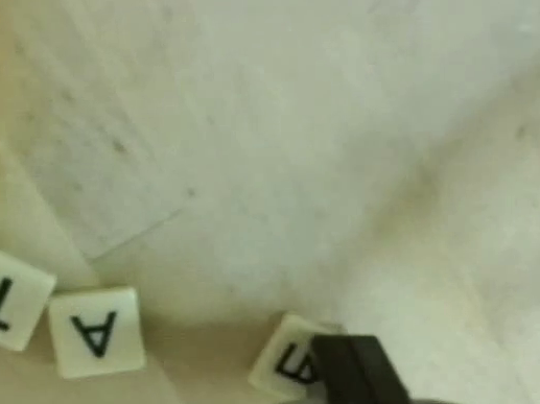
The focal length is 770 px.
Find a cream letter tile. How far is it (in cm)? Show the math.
Location: (284, 352)
Opposite edges: (271, 394), (312, 321)
Size in the image = √((312 - 271)² + (394 - 321)²) = 84 px
True size ≈ 2.0 cm
Depth = focal length · true size / size in the image = 770 · 2.0 / 84 = 18.3 cm
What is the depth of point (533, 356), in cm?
18.1
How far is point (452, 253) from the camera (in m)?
0.169
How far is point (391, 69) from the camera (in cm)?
15.2
